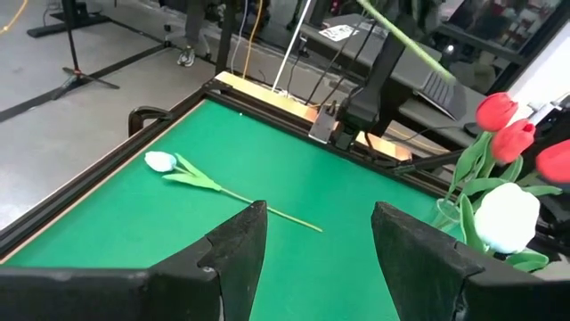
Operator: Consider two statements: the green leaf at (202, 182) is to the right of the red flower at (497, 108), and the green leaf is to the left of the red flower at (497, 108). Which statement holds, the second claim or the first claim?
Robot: the second claim
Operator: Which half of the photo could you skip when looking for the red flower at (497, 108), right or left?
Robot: left
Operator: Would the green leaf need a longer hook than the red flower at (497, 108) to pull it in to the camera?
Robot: yes
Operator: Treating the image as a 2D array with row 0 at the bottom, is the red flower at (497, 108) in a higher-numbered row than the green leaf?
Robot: yes
